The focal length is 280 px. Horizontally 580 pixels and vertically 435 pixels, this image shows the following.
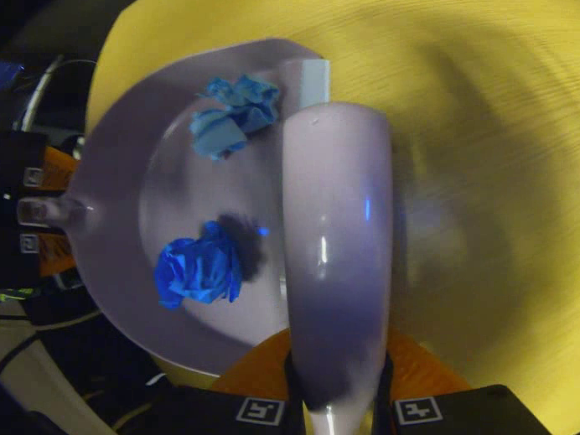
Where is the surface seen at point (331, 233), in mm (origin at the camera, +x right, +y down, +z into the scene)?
(13, 6, 86)

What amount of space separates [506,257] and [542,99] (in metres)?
0.12

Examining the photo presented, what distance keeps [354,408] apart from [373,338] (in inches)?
1.72

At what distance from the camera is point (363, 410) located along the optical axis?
3.42 inches

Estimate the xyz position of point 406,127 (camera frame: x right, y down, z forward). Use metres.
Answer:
(0.066, -0.061, 0.140)

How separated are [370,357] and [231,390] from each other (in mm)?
58

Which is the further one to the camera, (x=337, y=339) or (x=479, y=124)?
(x=479, y=124)

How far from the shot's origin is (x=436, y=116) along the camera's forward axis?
0.13 meters

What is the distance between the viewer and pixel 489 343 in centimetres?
12.3

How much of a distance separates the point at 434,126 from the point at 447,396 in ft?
0.51

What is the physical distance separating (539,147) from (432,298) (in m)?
0.13

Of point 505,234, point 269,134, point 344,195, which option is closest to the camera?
point 344,195

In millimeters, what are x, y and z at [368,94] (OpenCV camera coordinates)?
(46, -89, 148)

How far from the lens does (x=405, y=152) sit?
0.465ft

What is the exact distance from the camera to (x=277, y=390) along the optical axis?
0.276 feet

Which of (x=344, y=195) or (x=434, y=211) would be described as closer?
(x=344, y=195)

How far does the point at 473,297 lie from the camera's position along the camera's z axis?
0.13 metres

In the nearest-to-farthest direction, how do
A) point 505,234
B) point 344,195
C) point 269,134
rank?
point 344,195
point 505,234
point 269,134

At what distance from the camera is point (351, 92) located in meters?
0.15

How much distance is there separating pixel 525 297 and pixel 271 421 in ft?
0.54

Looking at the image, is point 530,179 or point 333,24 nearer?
point 530,179

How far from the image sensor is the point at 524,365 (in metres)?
0.11

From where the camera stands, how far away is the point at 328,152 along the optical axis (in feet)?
0.28
